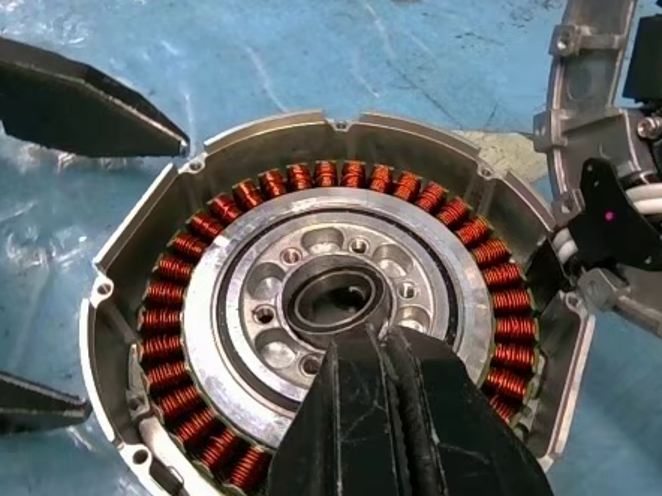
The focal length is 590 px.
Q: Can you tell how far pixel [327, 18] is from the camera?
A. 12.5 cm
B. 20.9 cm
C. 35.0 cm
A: B
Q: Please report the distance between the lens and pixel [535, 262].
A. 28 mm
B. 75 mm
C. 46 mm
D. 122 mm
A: D
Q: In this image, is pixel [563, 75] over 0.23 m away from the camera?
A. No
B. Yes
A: A
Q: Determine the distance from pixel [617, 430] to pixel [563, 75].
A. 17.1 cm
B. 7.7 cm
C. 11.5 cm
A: B
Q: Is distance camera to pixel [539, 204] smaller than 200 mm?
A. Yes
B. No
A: A
